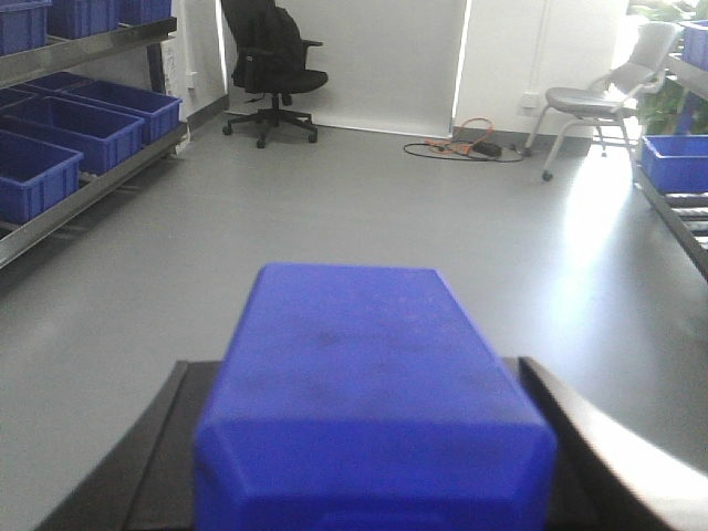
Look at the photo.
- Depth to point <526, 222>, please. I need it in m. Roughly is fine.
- 2.7 m
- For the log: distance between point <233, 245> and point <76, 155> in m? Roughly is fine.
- 0.7 m
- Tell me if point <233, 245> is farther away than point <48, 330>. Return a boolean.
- True
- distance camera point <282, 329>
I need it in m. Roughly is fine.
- 0.1 m
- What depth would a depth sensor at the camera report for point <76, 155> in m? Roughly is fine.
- 2.1 m
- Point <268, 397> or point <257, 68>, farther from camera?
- Point <257, 68>
